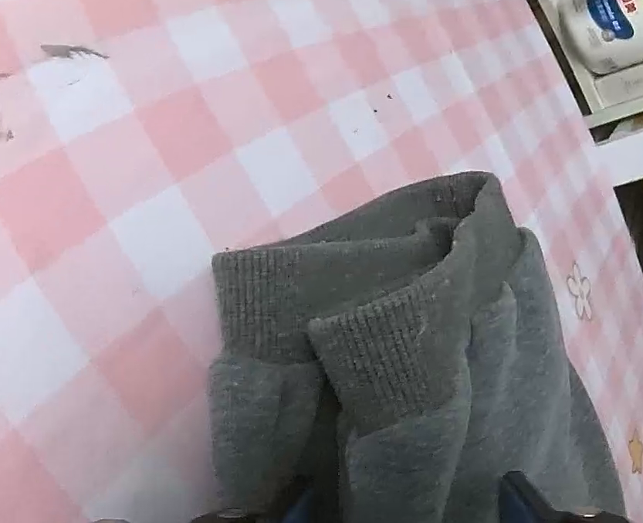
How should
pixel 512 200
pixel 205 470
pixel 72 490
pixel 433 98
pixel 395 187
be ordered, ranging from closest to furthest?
pixel 72 490
pixel 205 470
pixel 395 187
pixel 433 98
pixel 512 200

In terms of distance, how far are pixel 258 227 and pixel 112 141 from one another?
0.055 meters

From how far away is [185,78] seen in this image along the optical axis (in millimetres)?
178

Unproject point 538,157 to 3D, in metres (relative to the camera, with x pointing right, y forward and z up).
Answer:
(0.138, 0.353, 0.071)

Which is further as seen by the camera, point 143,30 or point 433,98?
point 433,98

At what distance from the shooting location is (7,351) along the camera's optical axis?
0.403ft

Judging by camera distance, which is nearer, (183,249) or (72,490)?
(72,490)

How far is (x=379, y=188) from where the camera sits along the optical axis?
0.758 ft

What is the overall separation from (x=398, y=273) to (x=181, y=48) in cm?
10.4

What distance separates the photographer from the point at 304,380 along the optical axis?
0.146m

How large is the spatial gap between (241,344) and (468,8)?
283mm

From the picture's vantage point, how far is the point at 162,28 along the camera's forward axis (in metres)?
0.176

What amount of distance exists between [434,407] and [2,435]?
10.4 cm

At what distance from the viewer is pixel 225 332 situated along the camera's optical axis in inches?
6.29

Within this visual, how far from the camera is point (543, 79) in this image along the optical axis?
399mm

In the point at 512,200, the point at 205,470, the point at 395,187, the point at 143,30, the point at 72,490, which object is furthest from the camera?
the point at 512,200

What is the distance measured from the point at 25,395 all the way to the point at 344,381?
79 mm

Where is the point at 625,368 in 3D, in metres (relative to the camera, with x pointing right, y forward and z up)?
(0.228, 0.386, -0.076)

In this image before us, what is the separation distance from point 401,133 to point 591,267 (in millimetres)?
208

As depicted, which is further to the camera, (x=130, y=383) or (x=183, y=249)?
(x=183, y=249)

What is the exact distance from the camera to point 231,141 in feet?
0.609

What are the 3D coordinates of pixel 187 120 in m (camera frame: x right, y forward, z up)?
(-0.043, 0.176, 0.045)

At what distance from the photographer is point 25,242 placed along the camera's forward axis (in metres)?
0.132
